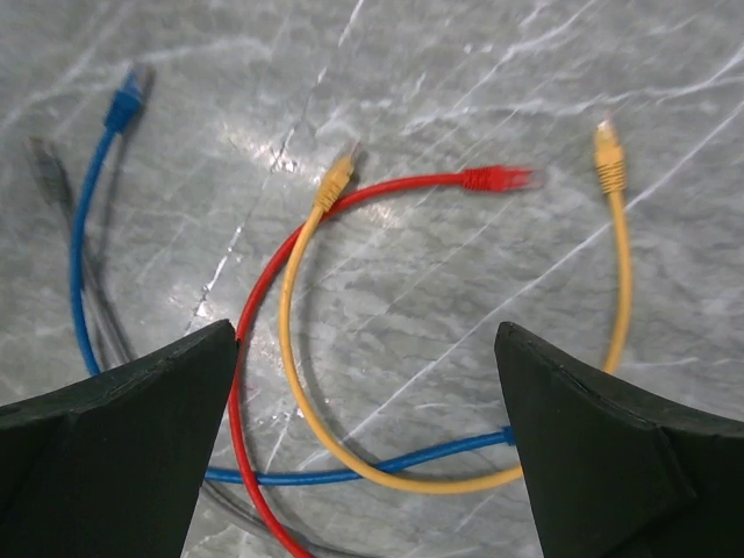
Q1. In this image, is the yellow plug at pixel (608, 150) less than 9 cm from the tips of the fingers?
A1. no

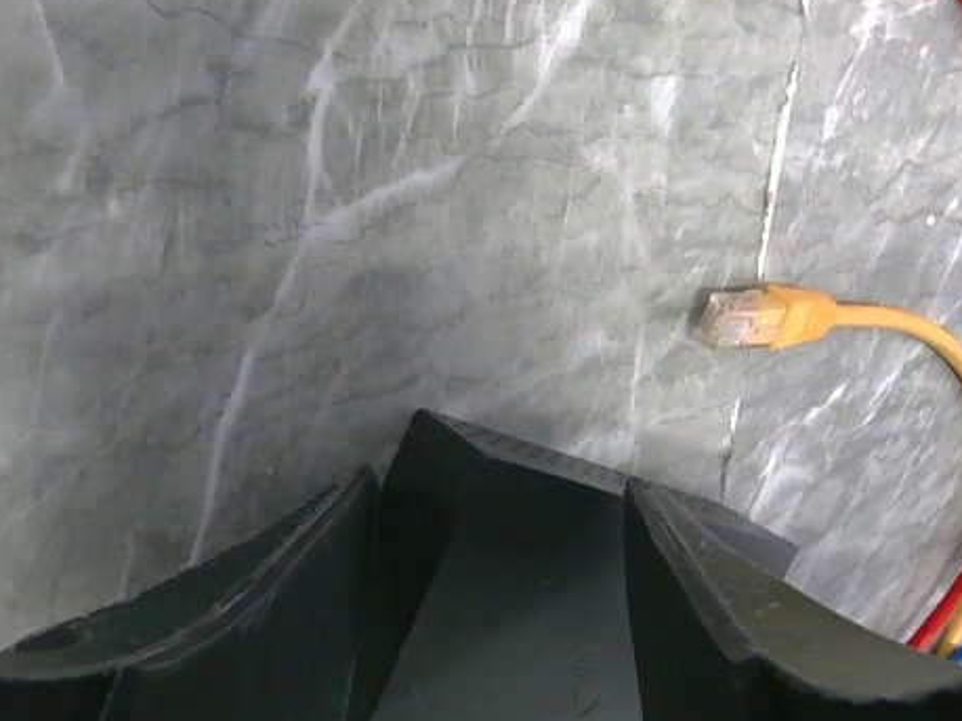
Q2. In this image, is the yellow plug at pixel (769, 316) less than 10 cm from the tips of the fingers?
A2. yes

